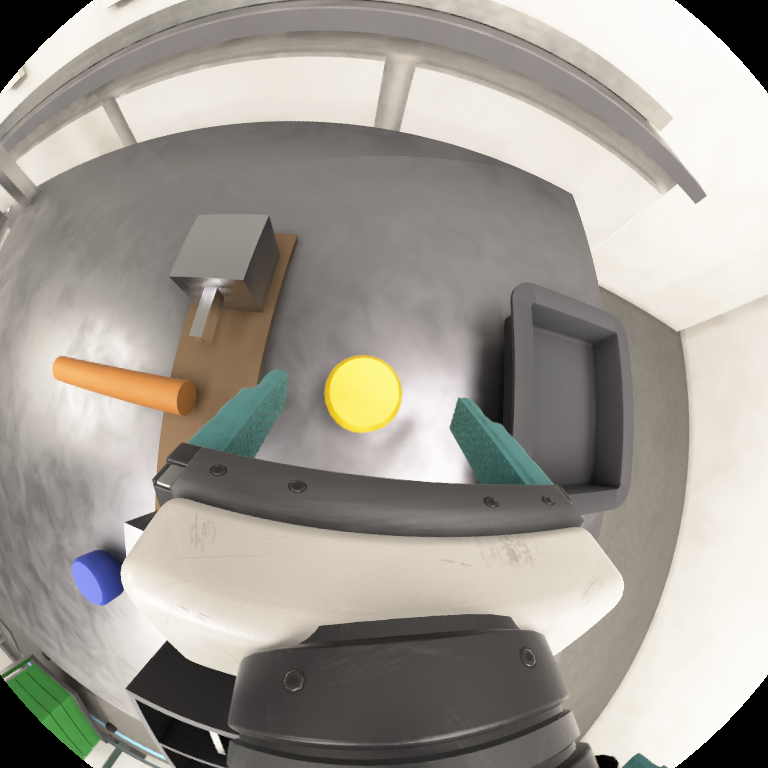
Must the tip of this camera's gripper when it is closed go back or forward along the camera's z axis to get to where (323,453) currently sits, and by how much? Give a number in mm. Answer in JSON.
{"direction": "forward", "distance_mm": 52}

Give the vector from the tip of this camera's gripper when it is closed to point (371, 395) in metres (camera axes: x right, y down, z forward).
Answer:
(-0.001, -0.003, 0.022)

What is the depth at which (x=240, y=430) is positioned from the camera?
0.102 meters

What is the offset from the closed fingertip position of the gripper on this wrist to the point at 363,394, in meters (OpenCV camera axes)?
(-0.007, -0.004, 0.021)

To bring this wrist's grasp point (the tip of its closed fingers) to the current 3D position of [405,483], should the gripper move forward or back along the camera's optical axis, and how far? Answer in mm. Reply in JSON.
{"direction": "back", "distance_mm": 112}

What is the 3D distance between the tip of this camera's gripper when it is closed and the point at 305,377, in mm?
88

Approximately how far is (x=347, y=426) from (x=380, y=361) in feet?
0.175

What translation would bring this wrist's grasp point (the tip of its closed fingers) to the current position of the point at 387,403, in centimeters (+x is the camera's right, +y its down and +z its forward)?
(1.0, 0.3, 2.3)

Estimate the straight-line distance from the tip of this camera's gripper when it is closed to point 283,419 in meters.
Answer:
0.096

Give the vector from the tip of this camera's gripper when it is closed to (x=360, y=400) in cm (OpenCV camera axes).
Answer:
(-0.9, 0.0, 2.0)

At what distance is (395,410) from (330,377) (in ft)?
0.174

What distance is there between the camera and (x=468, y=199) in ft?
1.034

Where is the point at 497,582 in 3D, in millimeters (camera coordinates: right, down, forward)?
(22, 38, 44)

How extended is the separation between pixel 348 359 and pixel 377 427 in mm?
54

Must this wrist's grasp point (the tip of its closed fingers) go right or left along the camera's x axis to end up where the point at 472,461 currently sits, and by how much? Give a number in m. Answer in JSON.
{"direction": "right", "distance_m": 0.056}

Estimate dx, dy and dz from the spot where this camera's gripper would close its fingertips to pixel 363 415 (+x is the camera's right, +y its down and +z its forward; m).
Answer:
(-0.007, 0.011, 0.019)

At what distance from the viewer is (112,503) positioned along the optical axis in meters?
0.191

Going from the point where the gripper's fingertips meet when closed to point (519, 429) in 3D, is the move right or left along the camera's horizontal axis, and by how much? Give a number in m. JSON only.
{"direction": "right", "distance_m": 0.116}

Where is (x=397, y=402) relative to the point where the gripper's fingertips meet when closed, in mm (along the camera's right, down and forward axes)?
(17, 2, 24)

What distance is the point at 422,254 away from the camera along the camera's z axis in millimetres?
286
